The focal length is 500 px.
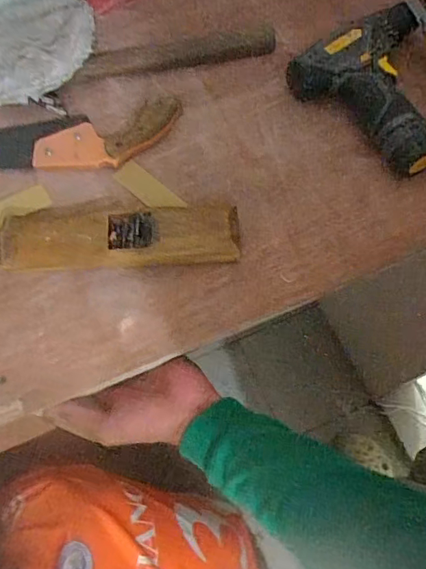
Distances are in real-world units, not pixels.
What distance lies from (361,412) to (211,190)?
95.1cm

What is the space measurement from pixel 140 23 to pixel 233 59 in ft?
0.43

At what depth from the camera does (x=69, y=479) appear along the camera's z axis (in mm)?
719

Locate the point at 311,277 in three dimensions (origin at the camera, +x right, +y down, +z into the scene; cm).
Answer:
(9.9, -0.6, 50.6)

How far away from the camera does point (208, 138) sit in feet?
1.87

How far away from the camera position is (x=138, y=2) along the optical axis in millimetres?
639

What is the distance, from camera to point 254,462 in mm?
408

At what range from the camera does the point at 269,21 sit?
64.7cm

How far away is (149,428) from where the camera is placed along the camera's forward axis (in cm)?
45.1

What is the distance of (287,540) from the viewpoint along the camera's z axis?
381 mm

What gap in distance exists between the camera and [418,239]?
530 mm

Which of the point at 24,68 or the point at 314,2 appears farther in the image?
the point at 314,2

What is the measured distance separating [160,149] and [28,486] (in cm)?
49.3

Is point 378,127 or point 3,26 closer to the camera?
point 378,127

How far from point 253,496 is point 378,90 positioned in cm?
43.4

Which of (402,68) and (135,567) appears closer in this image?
(402,68)

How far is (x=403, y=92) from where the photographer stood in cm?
55.9

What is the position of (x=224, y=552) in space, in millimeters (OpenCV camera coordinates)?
(19, 445, 834)

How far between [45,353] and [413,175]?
0.42 meters

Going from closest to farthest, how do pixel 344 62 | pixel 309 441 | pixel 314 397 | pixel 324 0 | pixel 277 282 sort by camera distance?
1. pixel 309 441
2. pixel 277 282
3. pixel 344 62
4. pixel 324 0
5. pixel 314 397

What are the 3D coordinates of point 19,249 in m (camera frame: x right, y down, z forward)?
(-0.191, -0.034, 0.489)

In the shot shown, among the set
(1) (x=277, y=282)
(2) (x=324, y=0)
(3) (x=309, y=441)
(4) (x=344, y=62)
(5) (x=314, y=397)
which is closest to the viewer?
(3) (x=309, y=441)

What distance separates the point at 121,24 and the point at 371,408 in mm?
1078
